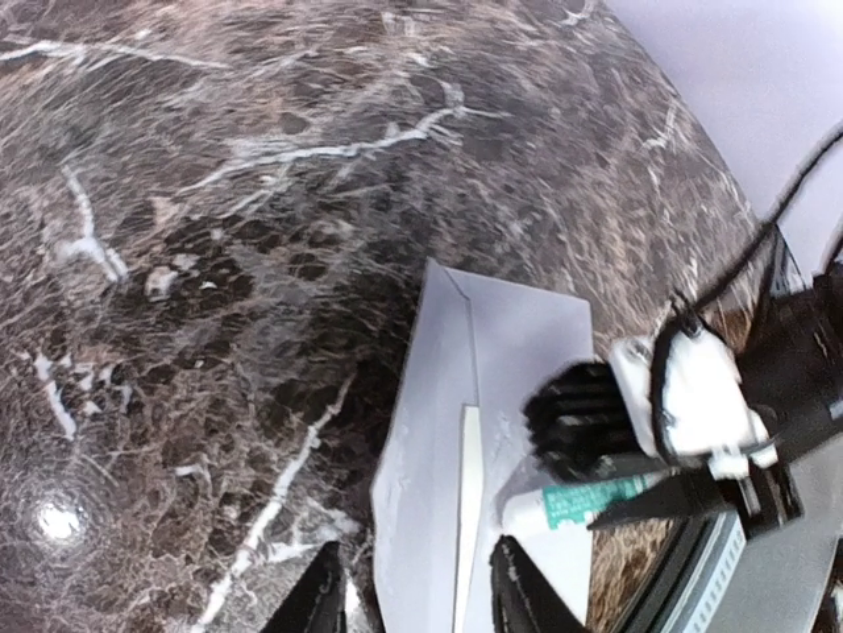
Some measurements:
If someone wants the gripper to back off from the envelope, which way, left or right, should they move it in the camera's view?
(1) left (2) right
1
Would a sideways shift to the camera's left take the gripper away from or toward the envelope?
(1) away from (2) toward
1
